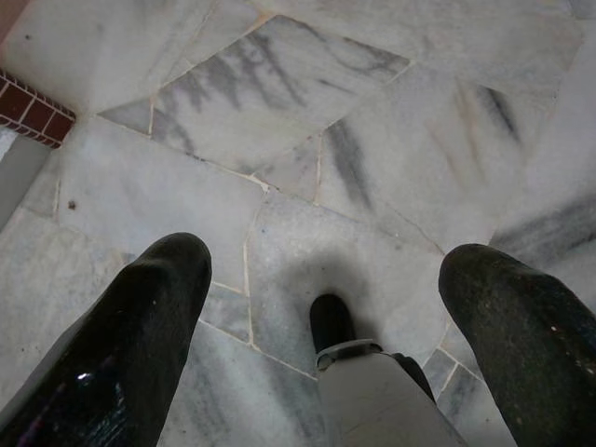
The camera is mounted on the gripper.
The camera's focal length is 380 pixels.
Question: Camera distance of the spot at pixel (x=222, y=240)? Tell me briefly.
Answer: About 67.8 centimetres.

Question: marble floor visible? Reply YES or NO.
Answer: YES.

